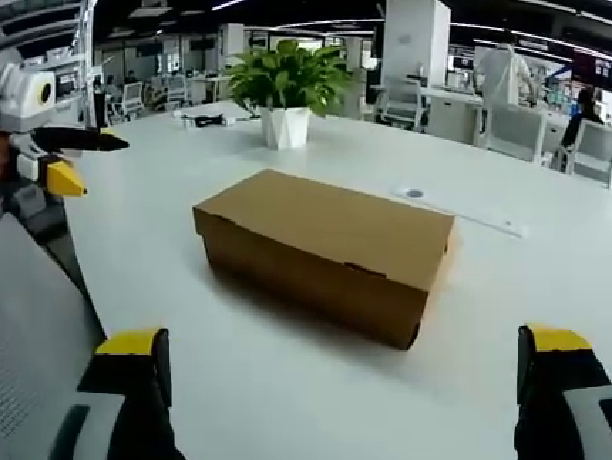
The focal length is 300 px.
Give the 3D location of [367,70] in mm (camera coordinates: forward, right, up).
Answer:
(5431, 1207, 3251)

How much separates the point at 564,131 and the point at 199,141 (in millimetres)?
2886

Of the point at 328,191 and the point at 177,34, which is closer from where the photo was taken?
the point at 328,191

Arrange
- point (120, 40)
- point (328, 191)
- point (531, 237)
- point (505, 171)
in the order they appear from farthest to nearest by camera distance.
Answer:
1. point (120, 40)
2. point (505, 171)
3. point (531, 237)
4. point (328, 191)

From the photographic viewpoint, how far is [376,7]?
4806 millimetres

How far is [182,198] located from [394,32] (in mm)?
5780

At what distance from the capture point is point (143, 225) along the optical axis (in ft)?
1.662

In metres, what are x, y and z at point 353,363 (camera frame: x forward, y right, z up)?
(0.279, 0.044, -0.136)

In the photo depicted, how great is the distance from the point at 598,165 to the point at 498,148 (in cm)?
90.8

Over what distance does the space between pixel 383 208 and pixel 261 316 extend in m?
0.197

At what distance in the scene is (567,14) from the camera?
2.565 m

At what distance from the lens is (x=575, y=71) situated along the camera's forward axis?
5.519 ft

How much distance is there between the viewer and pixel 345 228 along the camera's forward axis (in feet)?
1.069

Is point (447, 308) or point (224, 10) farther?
point (224, 10)

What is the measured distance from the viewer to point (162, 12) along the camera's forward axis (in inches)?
184.44

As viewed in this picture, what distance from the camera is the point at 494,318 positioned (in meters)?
0.307

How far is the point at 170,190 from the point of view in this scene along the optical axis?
64.1cm

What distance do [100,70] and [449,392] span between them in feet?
25.038

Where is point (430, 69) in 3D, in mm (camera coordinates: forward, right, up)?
(4586, 2231, 2935)

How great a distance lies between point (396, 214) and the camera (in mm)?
350

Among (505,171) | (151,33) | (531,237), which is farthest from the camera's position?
(151,33)

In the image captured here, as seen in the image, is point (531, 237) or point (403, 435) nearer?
point (403, 435)

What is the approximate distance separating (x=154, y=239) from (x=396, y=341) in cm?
40.7
